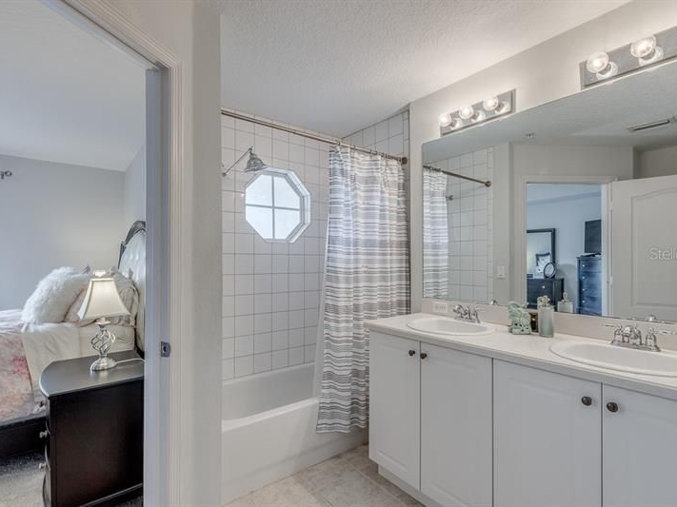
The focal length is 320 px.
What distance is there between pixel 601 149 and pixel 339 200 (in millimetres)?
1433

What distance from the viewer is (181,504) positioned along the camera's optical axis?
1.29 metres

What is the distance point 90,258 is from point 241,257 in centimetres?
272

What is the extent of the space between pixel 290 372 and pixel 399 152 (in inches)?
81.8

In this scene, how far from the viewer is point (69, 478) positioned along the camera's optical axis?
1.52 metres

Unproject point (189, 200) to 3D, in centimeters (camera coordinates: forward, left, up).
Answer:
(133, 61, 22)

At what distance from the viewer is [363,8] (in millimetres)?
1465

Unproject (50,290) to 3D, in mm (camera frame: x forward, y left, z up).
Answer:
(2403, 2129, -275)

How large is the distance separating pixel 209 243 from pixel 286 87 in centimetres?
135

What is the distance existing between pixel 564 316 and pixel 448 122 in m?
1.35

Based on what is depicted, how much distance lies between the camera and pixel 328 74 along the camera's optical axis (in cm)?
202

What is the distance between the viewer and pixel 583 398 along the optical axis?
1135mm

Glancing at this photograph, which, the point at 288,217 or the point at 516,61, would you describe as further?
the point at 288,217

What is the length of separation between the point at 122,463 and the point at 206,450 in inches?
25.6

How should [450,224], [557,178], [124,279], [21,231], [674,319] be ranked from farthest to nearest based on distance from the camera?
[21,231] > [124,279] > [450,224] > [557,178] > [674,319]

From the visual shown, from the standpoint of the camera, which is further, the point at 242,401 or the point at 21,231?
the point at 21,231

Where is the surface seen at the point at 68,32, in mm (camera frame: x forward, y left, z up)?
(1594, 1328, 1086)

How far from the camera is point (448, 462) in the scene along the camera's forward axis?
1.55m

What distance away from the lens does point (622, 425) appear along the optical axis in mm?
1061

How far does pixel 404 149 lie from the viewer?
2555 mm

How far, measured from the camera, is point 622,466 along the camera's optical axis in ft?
3.47

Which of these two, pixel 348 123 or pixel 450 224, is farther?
pixel 348 123

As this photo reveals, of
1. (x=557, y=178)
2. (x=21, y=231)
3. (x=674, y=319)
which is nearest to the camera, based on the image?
(x=674, y=319)
